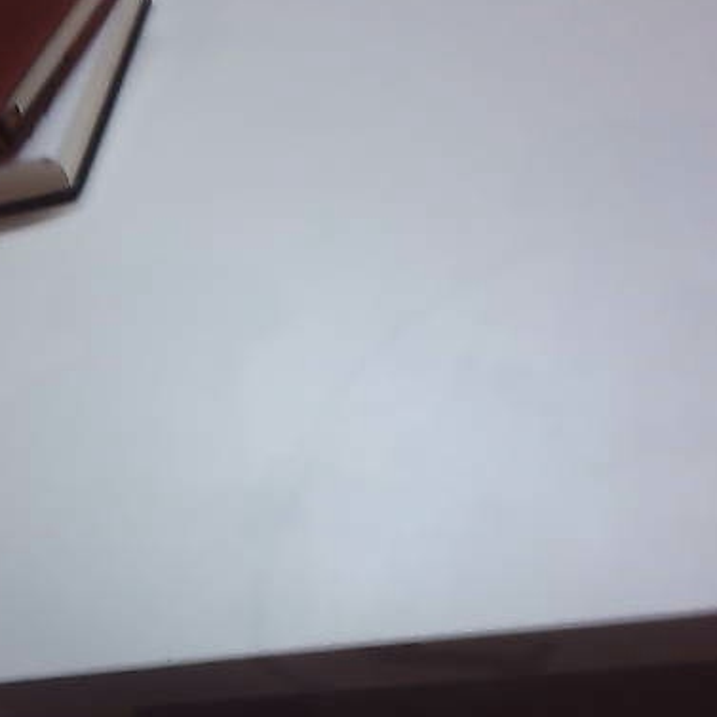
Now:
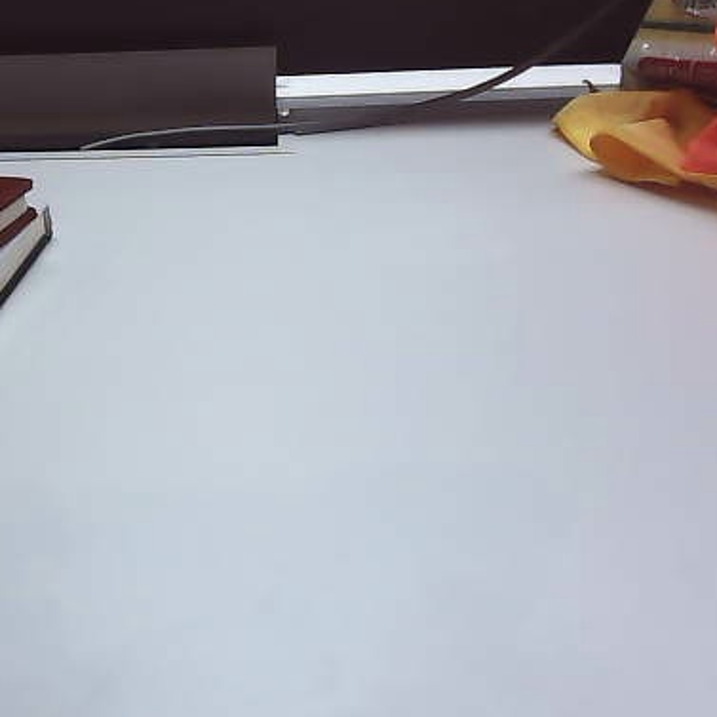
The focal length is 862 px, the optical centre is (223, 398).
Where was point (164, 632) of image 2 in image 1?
[358, 412]
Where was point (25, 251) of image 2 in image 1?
[127, 26]
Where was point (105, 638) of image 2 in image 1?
[297, 430]
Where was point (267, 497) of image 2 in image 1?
[447, 239]
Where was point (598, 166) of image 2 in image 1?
out of view
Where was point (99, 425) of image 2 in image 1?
[245, 202]
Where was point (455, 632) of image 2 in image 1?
[706, 347]
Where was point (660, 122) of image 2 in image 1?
out of view
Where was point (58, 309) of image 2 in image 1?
[174, 83]
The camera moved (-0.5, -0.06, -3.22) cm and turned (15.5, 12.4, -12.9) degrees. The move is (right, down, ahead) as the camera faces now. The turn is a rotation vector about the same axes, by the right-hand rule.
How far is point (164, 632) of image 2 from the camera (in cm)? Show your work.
In image 1: (358, 412)
Lens distortion: small
With the camera's turn undone = (358, 412) rotated by (-15.5, -12.4, 12.9) degrees = (139, 660)
Disparity in y = 660 - 632 = 28 px
Pixels from centre = 660 - 398 = 262 px
Depth = (focal length · move down - pixels from centre · move ahead) / disparity = (862 · (-0.06) - 262 · (-3.22)) / 28 = (-51.72 - (-843.64)) / 28 = 791.92 / 28 = 28.3 cm
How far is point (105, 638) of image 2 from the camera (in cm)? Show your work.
In image 1: (297, 430)
Lens distortion: small
With the camera's turn undone = (297, 430) rotated by (-15.5, -12.4, 12.9) degrees = (72, 667)
Disparity in x = 72 - 105 = -33 px
Pixels from centre = 72 - 223 = -151 px
Depth = (focal length · move right - pixels from centre · move ahead) / disparity = (862 · (-0.5) - (-151) · (-3.22)) / (-33) = (-431 - 486.22) / (-33) = -917.22 / (-33) = 27.8 cm
